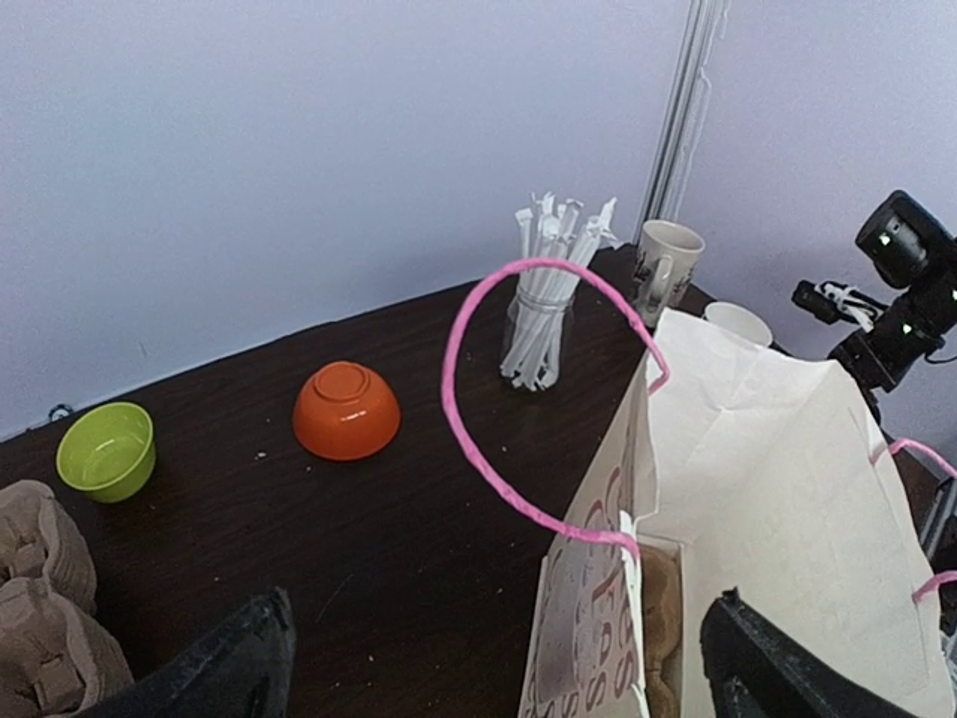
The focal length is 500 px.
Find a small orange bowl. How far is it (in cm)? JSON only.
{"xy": [347, 418], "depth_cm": 47.3}
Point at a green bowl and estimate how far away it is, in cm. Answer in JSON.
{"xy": [108, 449], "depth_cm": 42.2}
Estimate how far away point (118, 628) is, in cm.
30.9
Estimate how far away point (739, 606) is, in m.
0.082
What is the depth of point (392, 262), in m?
0.665
